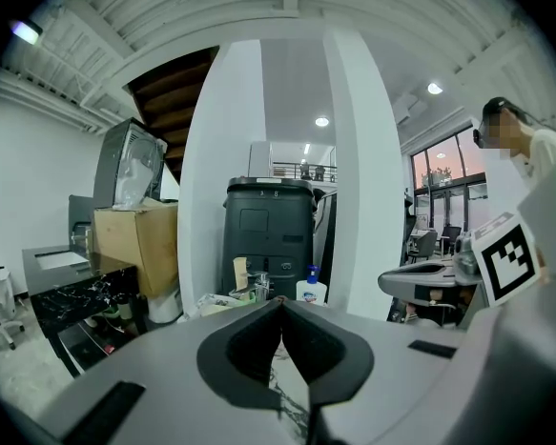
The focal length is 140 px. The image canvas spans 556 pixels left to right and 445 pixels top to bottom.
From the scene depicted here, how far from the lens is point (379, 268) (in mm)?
464

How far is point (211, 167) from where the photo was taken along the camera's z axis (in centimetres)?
89.6

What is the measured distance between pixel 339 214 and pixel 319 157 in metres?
6.309

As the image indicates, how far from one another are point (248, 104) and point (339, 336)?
2.164m

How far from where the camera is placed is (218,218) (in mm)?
1076

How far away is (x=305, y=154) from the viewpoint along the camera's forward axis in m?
6.095

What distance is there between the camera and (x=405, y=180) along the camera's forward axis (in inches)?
207.83

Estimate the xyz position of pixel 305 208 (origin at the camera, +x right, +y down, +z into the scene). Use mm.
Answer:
(159, -83, 823)

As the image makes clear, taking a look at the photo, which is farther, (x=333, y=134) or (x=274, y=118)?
(x=333, y=134)

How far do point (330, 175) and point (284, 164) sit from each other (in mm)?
2027

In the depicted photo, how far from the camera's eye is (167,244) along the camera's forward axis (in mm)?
687

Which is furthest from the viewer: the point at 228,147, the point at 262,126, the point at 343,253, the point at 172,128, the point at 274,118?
the point at 274,118

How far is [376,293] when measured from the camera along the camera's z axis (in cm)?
46.3

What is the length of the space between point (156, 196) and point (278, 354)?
1.765 m

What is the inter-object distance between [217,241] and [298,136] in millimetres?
6236

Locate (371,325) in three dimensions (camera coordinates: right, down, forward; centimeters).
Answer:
(5.0, 5.5, 5.9)

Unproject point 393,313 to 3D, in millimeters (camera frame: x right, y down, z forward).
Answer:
(845, 655, 777)

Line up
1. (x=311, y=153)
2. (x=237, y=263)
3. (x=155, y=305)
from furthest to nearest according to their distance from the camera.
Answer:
(x=311, y=153), (x=155, y=305), (x=237, y=263)

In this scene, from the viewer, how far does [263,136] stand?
294.6cm

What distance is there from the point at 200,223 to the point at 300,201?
61.0 centimetres

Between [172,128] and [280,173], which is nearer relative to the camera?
[172,128]

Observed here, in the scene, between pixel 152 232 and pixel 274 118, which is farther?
pixel 274 118

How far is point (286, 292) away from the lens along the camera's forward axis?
2.575 ft
